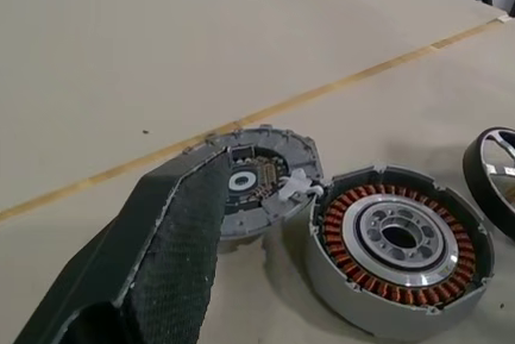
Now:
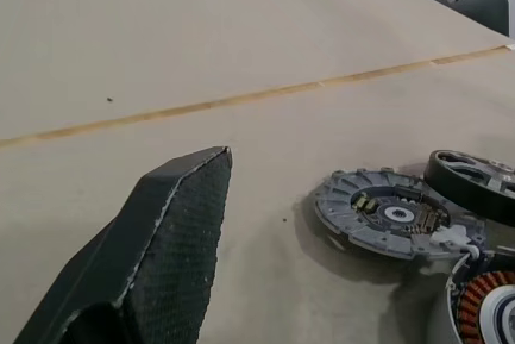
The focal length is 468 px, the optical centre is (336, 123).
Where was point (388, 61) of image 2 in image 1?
[391, 51]
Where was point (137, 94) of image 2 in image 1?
[168, 123]
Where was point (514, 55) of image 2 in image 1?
[507, 27]
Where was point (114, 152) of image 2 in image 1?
hidden
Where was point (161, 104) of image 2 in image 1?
[193, 130]
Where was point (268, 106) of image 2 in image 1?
[291, 117]
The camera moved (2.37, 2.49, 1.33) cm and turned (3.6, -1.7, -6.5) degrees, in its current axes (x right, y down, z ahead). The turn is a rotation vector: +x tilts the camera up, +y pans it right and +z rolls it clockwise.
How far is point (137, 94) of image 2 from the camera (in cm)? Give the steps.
Same point in image 1: (168, 123)
Lens distortion: small
Without the rotation = (168, 123) rotated by (-3.6, 1.7, 6.5) degrees = (183, 134)
Parallax in x = 183 - 137 = 46 px
Pixels from centre = 183 - 336 = -153 px
Depth = (focal length * move right - pixels from centre * move ahead) / parallax = (468 * 2.37 - (-153) * 1.33) / 46 = (1109.16 - (-203.49)) / 46 = 1312.65 / 46 = 28.5 cm
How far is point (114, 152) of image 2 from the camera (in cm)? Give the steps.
Same point in image 1: hidden, so can't triangulate
Depth ~ 23.4 cm
